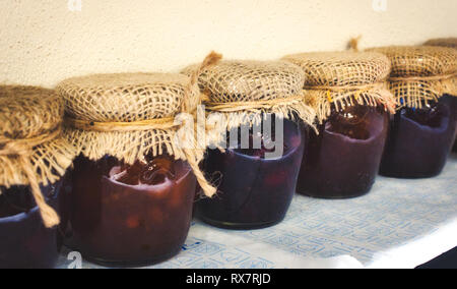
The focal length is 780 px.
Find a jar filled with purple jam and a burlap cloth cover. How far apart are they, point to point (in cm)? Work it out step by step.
Jar filled with purple jam: pixel (131, 166), depth: about 41.6 cm
Burlap cloth cover: pixel (134, 116), depth: about 41.0 cm
Offset across the image: about 2.7 cm
Depth offset = 41.6 - 41.0 = 0.6 cm
Total distance = sqrt(offset across the image^2 + depth offset^2) = sqrt(2.7^2 + 0.6^2) = 2.8 cm
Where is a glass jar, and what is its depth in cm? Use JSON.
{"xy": [130, 210], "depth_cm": 42.1}
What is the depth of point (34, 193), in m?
0.382
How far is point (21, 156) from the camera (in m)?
0.380
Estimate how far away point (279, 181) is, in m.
0.487
